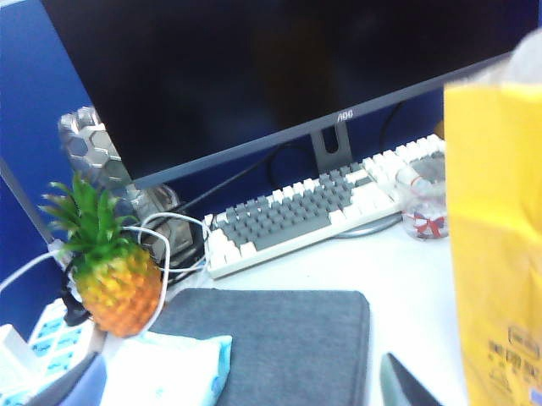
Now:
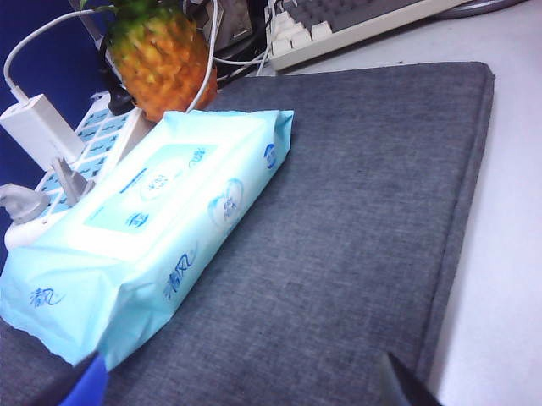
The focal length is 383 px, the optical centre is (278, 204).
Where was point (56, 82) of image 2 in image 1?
[14, 297]
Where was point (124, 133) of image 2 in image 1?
[81, 348]
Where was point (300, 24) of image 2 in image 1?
[231, 242]
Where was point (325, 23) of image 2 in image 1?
[250, 243]
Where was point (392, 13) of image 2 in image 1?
[298, 238]
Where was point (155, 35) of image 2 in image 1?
[116, 271]
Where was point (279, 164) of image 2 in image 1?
[222, 388]
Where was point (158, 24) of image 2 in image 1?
[120, 262]
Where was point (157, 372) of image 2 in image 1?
out of view
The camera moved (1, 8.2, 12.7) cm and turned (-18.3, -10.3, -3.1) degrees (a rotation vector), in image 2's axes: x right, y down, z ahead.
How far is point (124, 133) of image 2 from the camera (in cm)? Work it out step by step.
Match in image 1: (81, 348)
Lens distortion: small
Without the rotation = (81, 348) rotated by (18.3, 10.3, 3.1) degrees = (167, 206)
Parallax in y = 206 - 133 = 73 px
Pixels from centre = 206 - 204 = 2 px
Depth = (focal length * move down - pixels from centre * move ahead) / parallax = (383 * 8.2 - 2 * 12.7) / 73 = (3140.6 - 25.4) / 73 = 3115.2 / 73 = 42.7 cm
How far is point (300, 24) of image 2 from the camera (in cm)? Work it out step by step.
Match in image 1: (231, 242)
Lens distortion: small
Without the rotation = (231, 242) rotated by (18.3, 10.3, 3.1) degrees = (302, 117)
Parallax in y = 117 - 24 = 93 px
Pixels from centre = 117 - 204 = -87 px
Depth = (focal length * move down - pixels from centre * move ahead) / parallax = (383 * 8.2 - (-87) * 12.7) / 93 = (3140.6 - (-1104.9)) / 93 = 4245.5 / 93 = 45.7 cm
